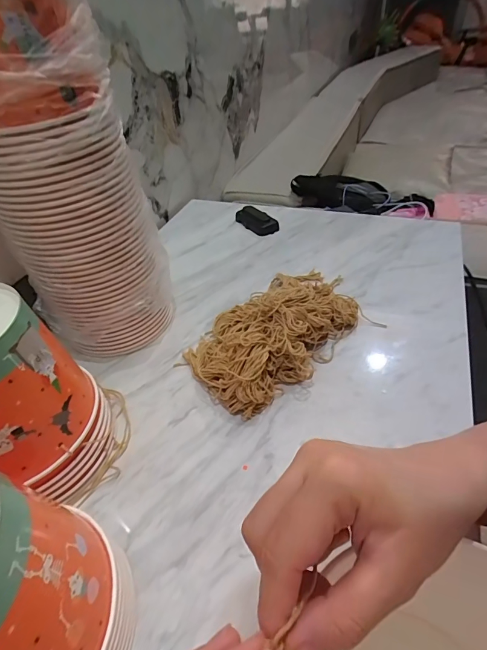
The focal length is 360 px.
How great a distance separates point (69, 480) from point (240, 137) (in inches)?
43.11

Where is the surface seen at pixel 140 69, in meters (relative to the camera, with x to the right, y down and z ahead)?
(-0.196, -0.485, 0.691)

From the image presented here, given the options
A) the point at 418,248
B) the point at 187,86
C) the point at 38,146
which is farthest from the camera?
the point at 187,86

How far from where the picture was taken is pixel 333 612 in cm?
15.5

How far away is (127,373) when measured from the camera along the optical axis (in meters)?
0.505

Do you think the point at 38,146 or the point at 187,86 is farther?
the point at 187,86

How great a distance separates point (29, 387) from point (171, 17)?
2.956 ft

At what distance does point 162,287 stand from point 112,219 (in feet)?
0.449

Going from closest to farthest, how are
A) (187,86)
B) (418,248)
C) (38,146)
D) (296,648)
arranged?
(296,648) < (38,146) < (418,248) < (187,86)

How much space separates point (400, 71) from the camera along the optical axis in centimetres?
220.5

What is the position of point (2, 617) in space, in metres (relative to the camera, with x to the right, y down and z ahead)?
(-0.121, 0.146, 0.181)

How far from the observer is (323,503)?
16.4 cm

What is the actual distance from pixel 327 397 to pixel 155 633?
281 millimetres

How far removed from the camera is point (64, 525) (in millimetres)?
277

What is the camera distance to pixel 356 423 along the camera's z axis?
1.390 ft

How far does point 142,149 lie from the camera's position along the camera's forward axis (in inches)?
28.91

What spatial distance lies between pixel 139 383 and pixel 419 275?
47.6 cm

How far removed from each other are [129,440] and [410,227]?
0.626 meters

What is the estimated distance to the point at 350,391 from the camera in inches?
17.65

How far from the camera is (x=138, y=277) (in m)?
0.473

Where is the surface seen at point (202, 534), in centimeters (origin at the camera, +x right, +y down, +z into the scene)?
(-3.9, 20.0, 34.7)

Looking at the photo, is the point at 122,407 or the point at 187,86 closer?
the point at 122,407

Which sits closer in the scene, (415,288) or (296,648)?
(296,648)
